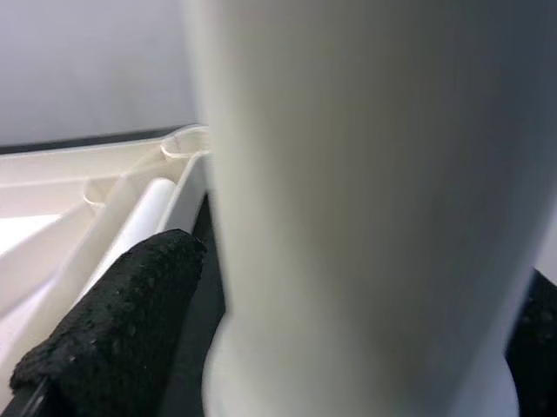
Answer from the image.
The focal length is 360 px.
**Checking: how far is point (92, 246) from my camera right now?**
192 mm or so.

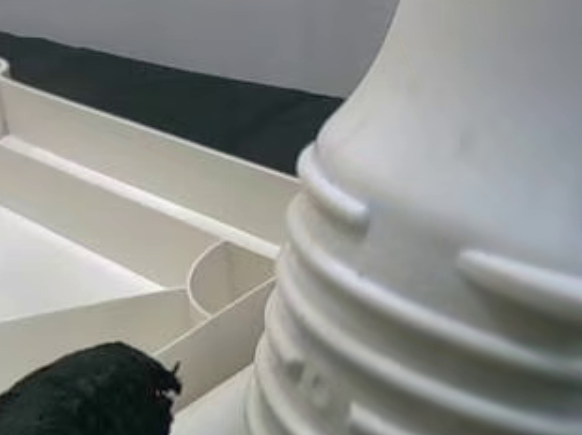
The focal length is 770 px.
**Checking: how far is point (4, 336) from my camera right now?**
197 mm or so.

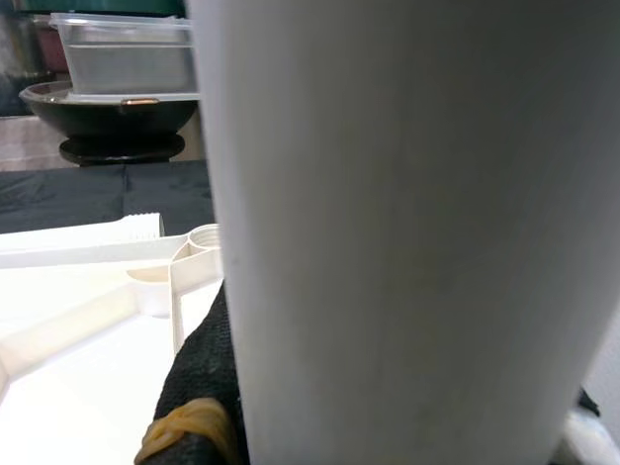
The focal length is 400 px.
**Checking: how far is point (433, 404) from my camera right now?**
57 mm or so.

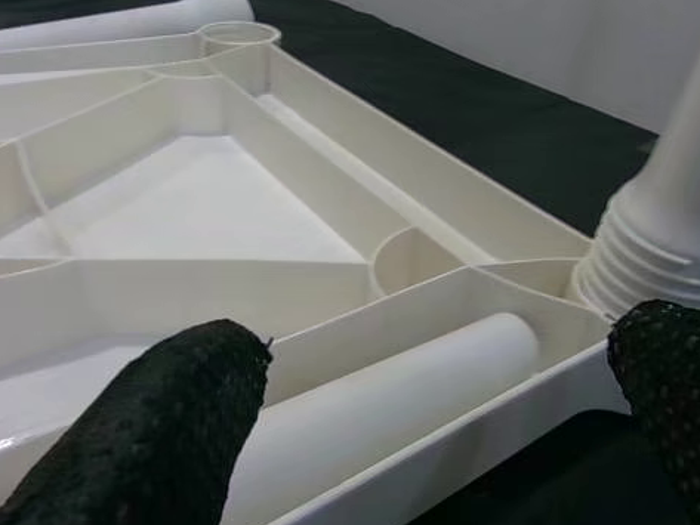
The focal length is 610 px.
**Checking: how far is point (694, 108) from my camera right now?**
163 mm or so.

